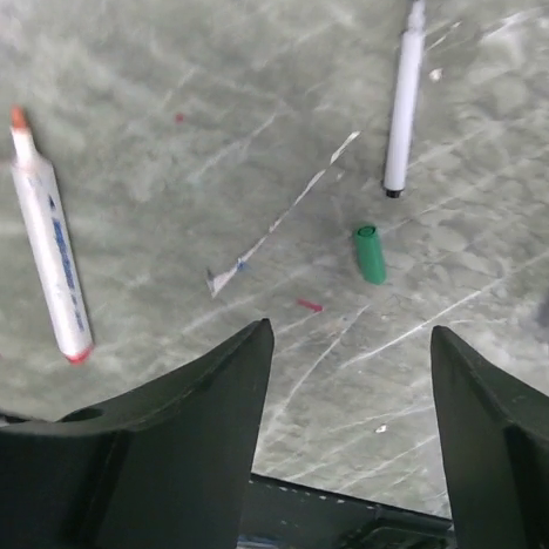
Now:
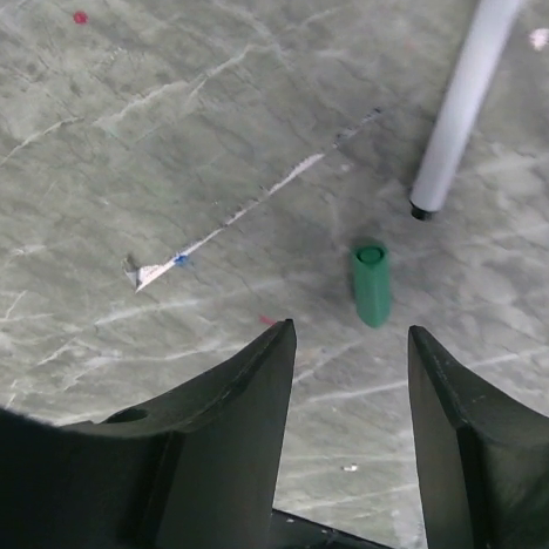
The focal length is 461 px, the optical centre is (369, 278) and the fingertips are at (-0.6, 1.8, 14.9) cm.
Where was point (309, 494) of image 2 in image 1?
[352, 467]
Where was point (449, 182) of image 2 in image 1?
[405, 170]
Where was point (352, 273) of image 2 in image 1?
[356, 250]
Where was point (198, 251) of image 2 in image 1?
[252, 256]
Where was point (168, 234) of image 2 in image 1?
[232, 247]
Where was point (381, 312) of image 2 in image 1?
[380, 276]
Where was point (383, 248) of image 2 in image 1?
[372, 226]
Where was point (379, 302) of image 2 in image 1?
[378, 267]
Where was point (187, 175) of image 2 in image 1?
[243, 202]
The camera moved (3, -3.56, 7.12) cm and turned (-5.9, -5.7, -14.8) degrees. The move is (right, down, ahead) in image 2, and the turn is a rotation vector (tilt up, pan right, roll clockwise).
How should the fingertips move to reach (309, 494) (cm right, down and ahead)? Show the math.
In image 1: (352, 467)
Lens distortion: small
Without the rotation = (352, 467) rotated by (5.9, 5.7, 14.8) degrees = (357, 409)
Shift in y = 409 - 494 = -85 px
Pixels from centre = 409 - 278 = 131 px
Depth = (focal length · move down - pixels from centre · move ahead) / shift = (461 · (-3.56) - 131 · 7.12) / (-85) = (-1641.16 - 932.72) / (-85) = -2573.88 / (-85) = 30.3 cm
Right of the camera ≈ -4.0 cm
Down from the camera ≈ 14.3 cm
Offset = (right, down, depth) - fingertips = (-4.0, 14.3, 30.3) - (-0.6, 1.8, 14.9) = (-3.4, 12.5, 15.4) cm
Between the fingers? no
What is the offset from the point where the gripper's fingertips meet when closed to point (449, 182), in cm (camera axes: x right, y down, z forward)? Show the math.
In image 1: (405, 170)
Lens distortion: small
Without the rotation = (405, 170) rotated by (5.9, 5.7, 14.8) degrees = (487, 136)
Shift in y = 136 - 182 = -46 px
Pixels from centre = 136 - 278 = -142 px
Depth = (focal length · move down - pixels from centre · move ahead) / shift = (461 · (-3.56) - (-142) · 7.12) / (-46) = (-1641.16 - (-1011.04)) / (-46) = -630.12 / (-46) = 13.7 cm
Right of the camera = (x - centre x) · depth / focal length = (449 - 369) · 13.7 / 461 = 2.4 cm
Down from the camera = (y - centre y) · depth / focal length = (182 - 278) · 13.7 / 461 = -2.9 cm
Offset = (right, down, depth) - fingertips = (2.4, -2.9, 13.7) - (-0.6, 1.8, 14.9) = (3.0, -4.7, -1.2) cm
Between the fingers? no
